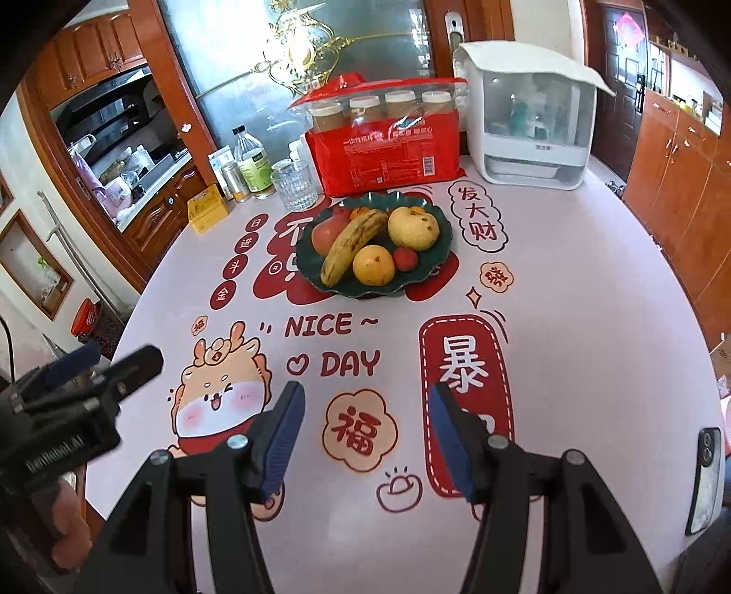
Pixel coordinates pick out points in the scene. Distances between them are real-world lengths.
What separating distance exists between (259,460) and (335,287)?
0.306 meters

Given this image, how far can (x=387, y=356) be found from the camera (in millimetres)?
318

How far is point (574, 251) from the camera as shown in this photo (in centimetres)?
35.0

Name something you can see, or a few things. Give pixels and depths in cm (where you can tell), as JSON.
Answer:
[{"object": "phone", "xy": [706, 480]}, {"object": "red apple", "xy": [330, 233], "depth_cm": 38.2}, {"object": "white appliance", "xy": [532, 133], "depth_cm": 36.5}, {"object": "spotted banana", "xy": [354, 245], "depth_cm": 35.9}, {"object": "dark green scalloped plate", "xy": [315, 279], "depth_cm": 38.0}, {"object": "yellow pear", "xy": [412, 227], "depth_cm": 35.6}]

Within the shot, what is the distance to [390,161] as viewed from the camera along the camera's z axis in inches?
18.41

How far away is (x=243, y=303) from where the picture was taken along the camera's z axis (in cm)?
41.5

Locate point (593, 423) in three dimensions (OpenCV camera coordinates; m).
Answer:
(0.252, 0.121, 0.216)

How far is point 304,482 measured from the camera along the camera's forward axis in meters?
0.249

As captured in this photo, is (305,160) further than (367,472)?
Yes

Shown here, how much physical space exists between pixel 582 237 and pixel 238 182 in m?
0.764

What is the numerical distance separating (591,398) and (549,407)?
0.061 meters

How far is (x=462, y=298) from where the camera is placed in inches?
13.53

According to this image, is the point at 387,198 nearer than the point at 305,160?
Yes

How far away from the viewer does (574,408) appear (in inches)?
9.17

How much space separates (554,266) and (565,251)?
4.7 centimetres

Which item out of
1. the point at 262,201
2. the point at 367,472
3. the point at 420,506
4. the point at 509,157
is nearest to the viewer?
the point at 420,506

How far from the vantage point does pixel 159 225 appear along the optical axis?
3.936 ft

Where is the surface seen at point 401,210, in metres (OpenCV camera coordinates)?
(0.049, -0.145, 0.370)
